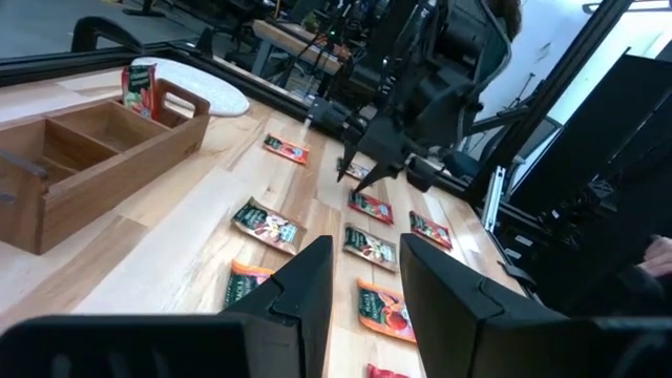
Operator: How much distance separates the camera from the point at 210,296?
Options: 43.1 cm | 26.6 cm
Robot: 26.6 cm
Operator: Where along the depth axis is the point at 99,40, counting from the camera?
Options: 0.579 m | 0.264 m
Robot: 0.579 m
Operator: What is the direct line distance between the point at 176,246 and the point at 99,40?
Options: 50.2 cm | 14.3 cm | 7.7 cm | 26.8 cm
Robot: 50.2 cm
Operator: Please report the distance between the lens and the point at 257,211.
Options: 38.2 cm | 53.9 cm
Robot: 38.2 cm
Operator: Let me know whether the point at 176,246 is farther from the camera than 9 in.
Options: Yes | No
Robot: Yes
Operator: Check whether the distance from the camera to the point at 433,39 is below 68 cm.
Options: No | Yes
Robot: Yes
